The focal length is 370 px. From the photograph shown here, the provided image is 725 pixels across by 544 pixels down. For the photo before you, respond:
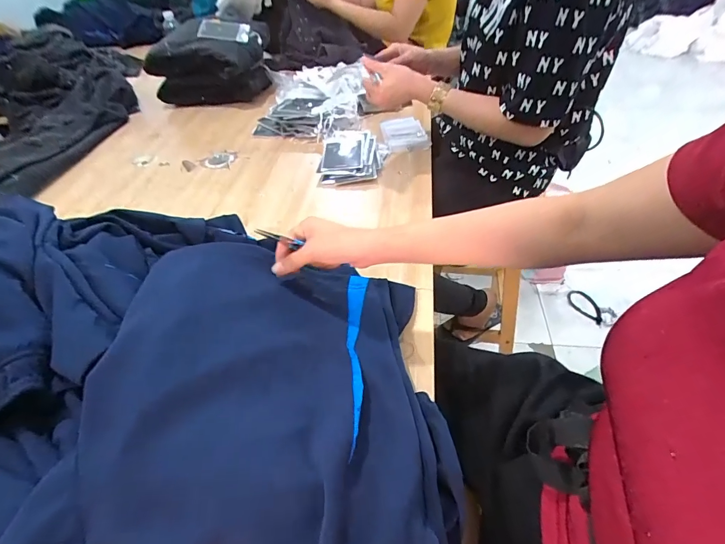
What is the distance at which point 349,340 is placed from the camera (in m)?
0.438

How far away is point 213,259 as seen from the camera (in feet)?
1.393

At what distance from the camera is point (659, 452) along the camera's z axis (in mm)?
176

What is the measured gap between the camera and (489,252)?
0.414m

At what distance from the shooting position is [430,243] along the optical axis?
1.385ft

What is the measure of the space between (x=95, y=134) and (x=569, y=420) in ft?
4.110

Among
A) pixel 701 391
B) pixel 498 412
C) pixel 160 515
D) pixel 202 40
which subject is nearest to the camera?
pixel 701 391

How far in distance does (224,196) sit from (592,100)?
2.358 feet

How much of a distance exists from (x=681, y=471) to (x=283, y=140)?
94.6 centimetres

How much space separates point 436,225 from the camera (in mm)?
422

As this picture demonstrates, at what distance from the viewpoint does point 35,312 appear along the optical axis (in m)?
0.369

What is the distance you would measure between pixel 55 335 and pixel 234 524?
0.258 meters

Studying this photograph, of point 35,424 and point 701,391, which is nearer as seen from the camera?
point 701,391

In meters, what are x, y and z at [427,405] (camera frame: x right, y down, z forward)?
(0.072, 0.148, 0.412)

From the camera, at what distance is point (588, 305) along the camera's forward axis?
1.404 meters

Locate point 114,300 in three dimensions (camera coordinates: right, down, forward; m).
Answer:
(-0.261, 0.030, 0.394)

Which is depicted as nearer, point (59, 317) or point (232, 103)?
point (59, 317)

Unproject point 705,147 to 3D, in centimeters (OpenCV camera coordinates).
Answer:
(22.8, -8.3, 24.9)

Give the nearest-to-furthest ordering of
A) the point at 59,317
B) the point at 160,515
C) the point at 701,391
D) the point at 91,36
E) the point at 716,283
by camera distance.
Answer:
the point at 701,391, the point at 716,283, the point at 160,515, the point at 59,317, the point at 91,36

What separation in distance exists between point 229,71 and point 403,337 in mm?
955

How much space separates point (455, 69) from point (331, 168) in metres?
0.356

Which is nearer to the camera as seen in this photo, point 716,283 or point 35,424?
point 716,283

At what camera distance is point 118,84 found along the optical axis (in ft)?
3.735
